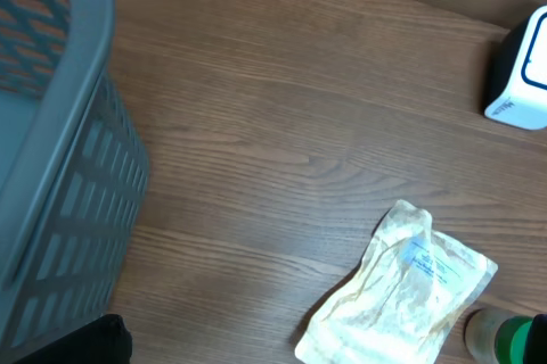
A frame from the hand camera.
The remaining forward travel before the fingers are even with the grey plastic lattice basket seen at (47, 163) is 0.081 m.
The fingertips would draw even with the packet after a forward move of 0.243 m.
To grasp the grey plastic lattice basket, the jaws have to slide left.
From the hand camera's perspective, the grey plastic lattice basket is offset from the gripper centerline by 0.019 m up.
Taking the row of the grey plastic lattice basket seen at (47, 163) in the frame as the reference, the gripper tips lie below it.
